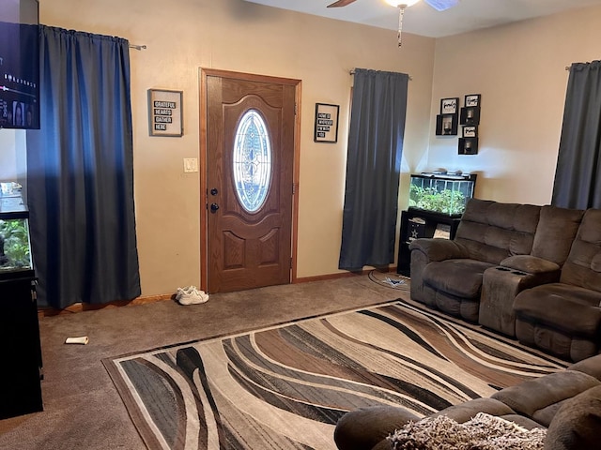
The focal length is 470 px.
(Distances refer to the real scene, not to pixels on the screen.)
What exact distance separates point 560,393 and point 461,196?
11.1ft

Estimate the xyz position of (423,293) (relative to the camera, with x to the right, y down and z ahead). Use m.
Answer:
(1.14, 0.64, 4.39)

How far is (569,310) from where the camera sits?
3205 mm

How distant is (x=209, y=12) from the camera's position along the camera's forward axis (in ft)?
13.6

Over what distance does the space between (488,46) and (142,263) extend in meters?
4.08

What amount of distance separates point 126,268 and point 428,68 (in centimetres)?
398

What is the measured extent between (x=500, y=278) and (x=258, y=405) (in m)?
2.17

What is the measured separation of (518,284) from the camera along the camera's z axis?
3.59m

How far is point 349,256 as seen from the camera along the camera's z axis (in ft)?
17.2

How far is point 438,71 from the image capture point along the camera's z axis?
18.0ft

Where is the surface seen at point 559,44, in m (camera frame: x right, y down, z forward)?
(2.35, -1.65, 4.30)

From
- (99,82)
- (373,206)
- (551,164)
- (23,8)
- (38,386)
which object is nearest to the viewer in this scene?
(38,386)

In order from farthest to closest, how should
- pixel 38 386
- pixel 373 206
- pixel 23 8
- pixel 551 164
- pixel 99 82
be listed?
pixel 373 206, pixel 551 164, pixel 99 82, pixel 23 8, pixel 38 386

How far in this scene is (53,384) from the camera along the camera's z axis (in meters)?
2.82

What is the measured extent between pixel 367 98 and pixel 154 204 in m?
2.46

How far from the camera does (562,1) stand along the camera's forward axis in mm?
3980

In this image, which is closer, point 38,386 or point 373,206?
point 38,386

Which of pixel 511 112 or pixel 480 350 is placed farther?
pixel 511 112

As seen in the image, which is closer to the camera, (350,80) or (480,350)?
(480,350)

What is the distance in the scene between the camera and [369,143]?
5.11 meters

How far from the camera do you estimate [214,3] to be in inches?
164

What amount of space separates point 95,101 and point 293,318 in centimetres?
237

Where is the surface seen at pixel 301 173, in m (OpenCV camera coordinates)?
(0.01, -0.53, 4.87)
